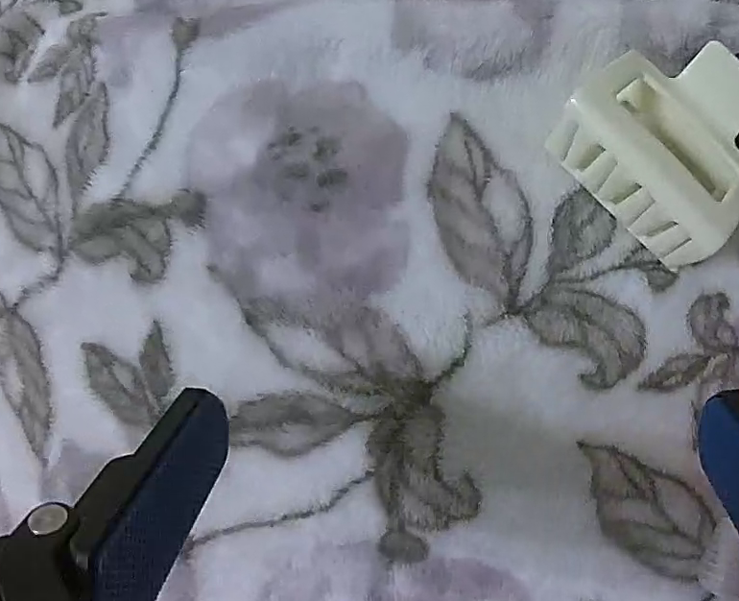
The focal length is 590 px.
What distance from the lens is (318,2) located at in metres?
0.165

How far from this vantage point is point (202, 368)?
0.156m

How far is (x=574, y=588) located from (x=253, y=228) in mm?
131

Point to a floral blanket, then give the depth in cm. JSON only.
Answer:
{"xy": [309, 166], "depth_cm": 15.9}

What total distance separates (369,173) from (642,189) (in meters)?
0.072

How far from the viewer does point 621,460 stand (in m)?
0.143

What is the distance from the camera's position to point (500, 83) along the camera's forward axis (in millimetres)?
156

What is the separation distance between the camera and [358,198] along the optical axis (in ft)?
0.515

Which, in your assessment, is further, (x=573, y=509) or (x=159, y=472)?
(x=573, y=509)

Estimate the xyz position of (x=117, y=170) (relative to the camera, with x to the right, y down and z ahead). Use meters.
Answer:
(-0.078, -0.037, 0.165)

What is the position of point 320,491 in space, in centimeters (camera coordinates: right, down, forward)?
(-1.4, 5.0, 15.0)

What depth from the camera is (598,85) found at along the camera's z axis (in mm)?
127

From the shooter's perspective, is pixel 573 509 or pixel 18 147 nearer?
pixel 573 509

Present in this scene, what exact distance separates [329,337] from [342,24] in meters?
0.091

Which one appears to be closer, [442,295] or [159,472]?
[159,472]

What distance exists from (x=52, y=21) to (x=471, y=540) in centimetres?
21.7

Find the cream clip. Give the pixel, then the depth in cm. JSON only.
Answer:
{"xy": [655, 156], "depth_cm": 12.2}

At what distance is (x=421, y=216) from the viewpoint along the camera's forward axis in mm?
155

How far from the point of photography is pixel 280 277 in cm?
15.7
